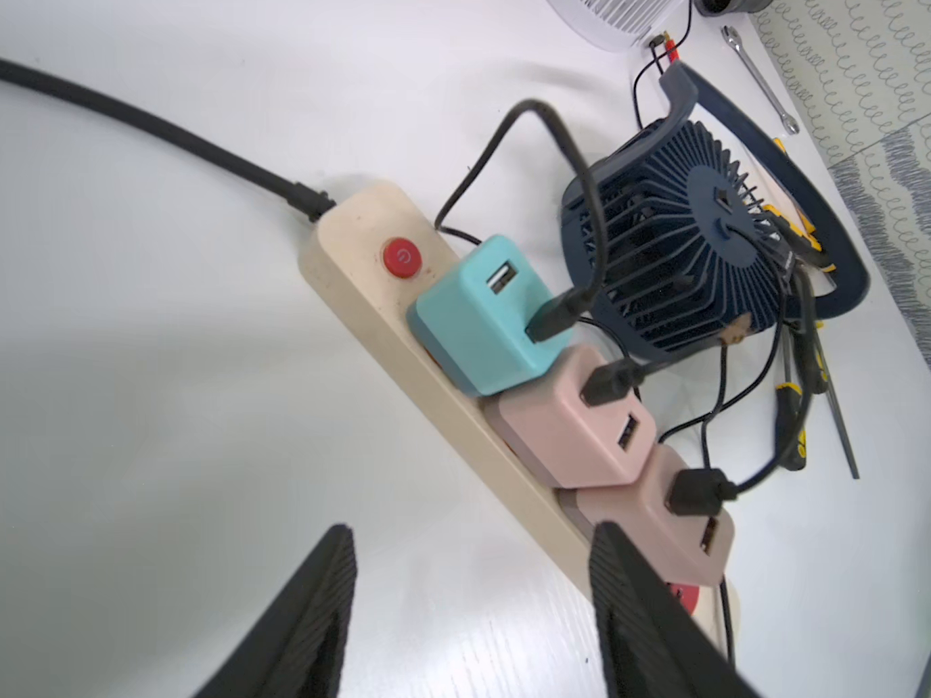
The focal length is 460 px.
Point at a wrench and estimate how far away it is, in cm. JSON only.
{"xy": [728, 32], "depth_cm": 55.4}
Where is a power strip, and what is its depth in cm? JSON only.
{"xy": [354, 251], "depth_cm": 17.2}
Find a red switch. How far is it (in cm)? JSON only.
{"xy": [403, 260], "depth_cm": 17.9}
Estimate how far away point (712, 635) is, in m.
0.204
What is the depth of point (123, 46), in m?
0.184
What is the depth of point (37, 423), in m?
0.132
